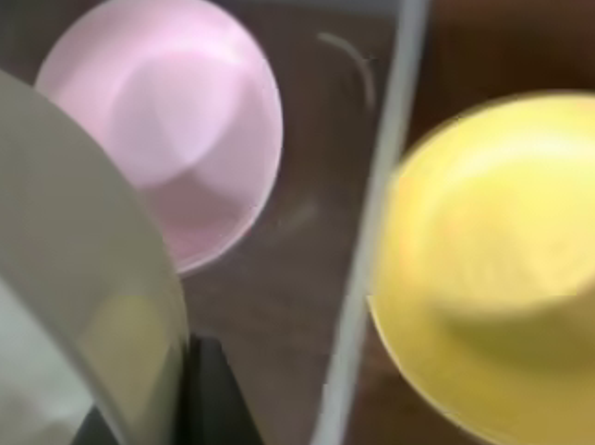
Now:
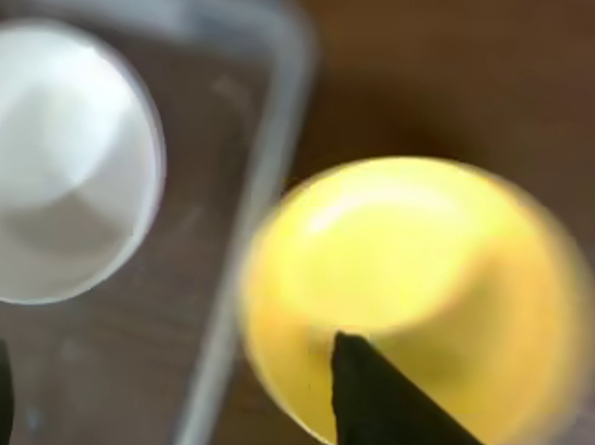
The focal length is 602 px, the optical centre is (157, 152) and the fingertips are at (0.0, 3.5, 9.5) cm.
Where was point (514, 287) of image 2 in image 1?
out of view
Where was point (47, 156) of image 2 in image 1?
[161, 134]
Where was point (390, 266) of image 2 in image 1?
[543, 232]
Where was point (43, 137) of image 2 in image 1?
[157, 115]
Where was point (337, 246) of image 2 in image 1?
[481, 210]
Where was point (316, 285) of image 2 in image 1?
[460, 256]
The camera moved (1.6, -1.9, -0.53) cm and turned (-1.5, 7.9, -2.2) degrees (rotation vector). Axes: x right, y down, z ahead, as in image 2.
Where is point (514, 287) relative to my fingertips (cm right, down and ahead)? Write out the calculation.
In image 1: out of view, so can't triangulate
Depth by eye ≈ 24.7 cm
Right of the camera ≈ 14.8 cm
Down from the camera ≈ 5.6 cm
Offset = (right, down, depth) − fingertips = (14.8, 5.6, 24.7) − (0.0, 3.5, 9.5) = (14.8, 2.1, 15.2) cm
Between the fingers? no
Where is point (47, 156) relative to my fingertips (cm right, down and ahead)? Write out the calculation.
In image 1: (161, 134)
Lens distortion: small
Without the rotation = (161, 134) rotated by (1.5, -7.9, 2.2) degrees = (79, 117)
Disparity in y = 117 − 156 = -39 px
Pixels from centre = 117 − 152 = -35 px
Depth = (focal length × move down − pixels from centre × move ahead) / disparity = (602 × (-1.9) − (-35) × (-0.53)) / (-39) = (-1143.8 − 18.55) / (-39) = -1162.35 / (-39) = 29.8 cm
Right of the camera = (x − centre x) × depth / focal length = (47 − 157) × 29.8 / 602 = -5.4 cm
Down from the camera = (y − centre y) × depth / focal length = (156 − 152) × 29.8 / 602 = 0.2 cm
Offset = (right, down, depth) − fingertips = (-5.4, 0.2, 29.8) − (0.0, 3.5, 9.5) = (-5.4, -3.3, 20.3) cm
Between the fingers? no
